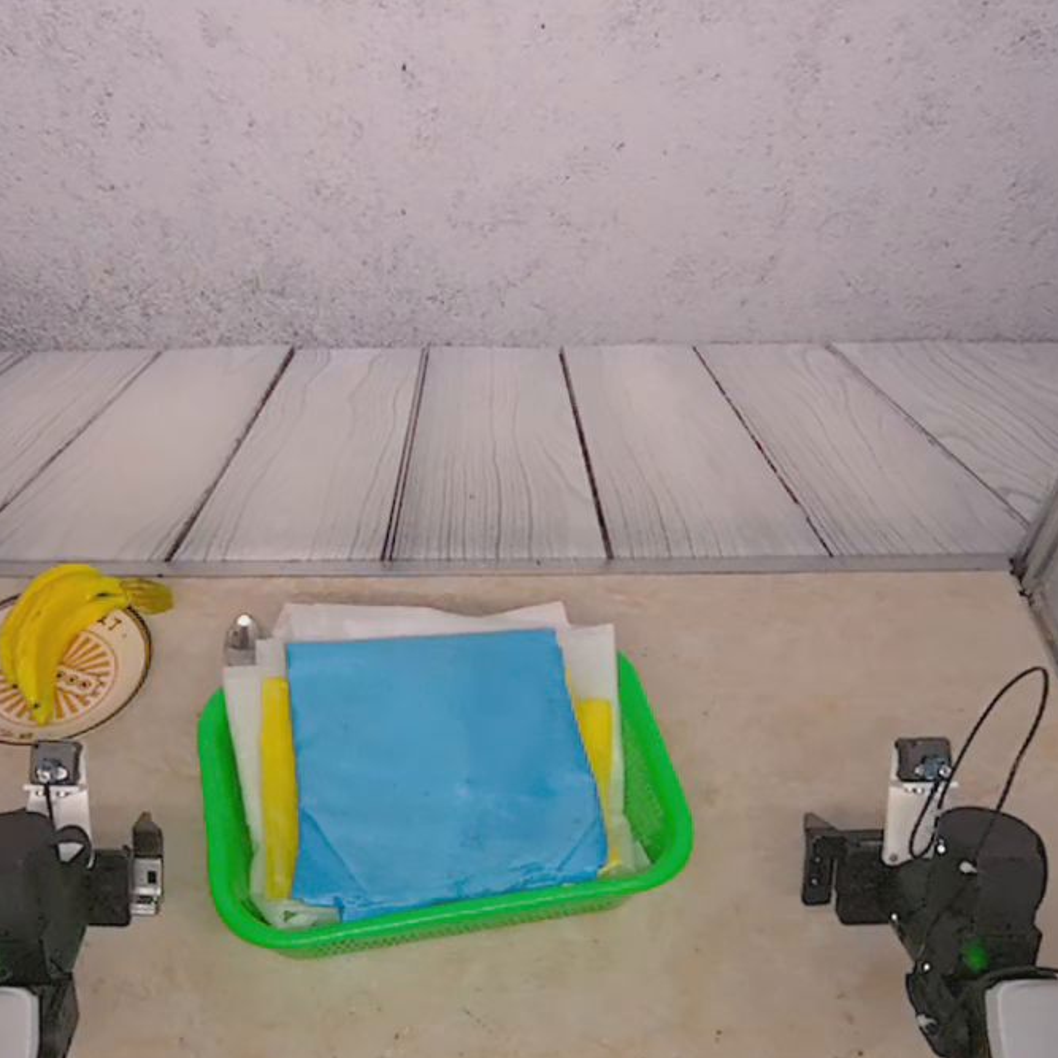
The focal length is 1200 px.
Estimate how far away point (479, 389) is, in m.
1.114
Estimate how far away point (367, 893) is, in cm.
87.1
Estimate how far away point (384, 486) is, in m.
1.197
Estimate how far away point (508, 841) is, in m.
0.910
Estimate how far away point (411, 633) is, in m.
1.017
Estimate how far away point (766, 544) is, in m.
1.264
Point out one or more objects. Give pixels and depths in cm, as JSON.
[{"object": "round patterned plate", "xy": [103, 671], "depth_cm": 114.6}, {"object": "yellow banana bunch", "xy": [53, 603], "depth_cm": 112.4}]
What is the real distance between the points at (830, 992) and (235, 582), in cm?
68.3
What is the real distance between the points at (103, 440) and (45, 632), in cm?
19.6
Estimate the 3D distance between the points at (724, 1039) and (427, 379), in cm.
62.0
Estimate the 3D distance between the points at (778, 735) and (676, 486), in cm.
27.2
